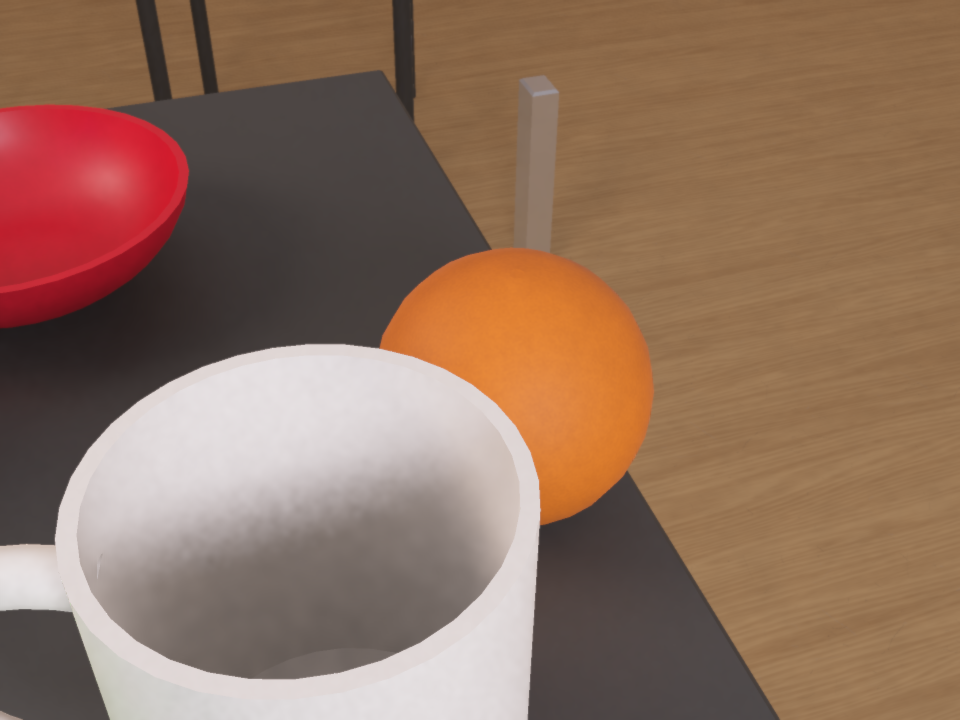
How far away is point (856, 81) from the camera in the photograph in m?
2.306

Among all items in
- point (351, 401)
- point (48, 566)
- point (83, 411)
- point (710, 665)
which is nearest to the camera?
point (48, 566)

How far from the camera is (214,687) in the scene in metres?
0.147

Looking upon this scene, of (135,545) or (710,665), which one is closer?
(135,545)

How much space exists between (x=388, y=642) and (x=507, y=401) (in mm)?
59

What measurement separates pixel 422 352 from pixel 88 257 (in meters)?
0.165

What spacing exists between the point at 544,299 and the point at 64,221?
0.205 m

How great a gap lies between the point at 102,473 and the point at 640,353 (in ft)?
0.414

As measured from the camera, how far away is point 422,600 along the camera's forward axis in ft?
0.773

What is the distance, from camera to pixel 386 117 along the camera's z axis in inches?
17.65

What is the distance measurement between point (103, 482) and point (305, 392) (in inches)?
1.54

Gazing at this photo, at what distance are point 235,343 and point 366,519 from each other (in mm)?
130

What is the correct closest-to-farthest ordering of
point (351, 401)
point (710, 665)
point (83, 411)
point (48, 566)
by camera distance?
point (48, 566)
point (351, 401)
point (710, 665)
point (83, 411)

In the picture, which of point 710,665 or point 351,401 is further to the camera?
point 710,665

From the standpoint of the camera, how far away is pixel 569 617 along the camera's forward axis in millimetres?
264

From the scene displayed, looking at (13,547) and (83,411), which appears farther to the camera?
(83,411)

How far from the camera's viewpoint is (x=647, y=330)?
1.679m

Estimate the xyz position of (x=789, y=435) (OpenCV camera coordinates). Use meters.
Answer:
(0.408, 0.099, 1.511)

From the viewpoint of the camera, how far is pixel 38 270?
14.20 inches

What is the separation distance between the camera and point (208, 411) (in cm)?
19.8

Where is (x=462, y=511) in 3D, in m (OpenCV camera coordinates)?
(-0.003, 0.028, 0.209)

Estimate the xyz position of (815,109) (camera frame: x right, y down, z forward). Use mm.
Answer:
(647, -483, 2212)

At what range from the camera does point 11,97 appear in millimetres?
2222
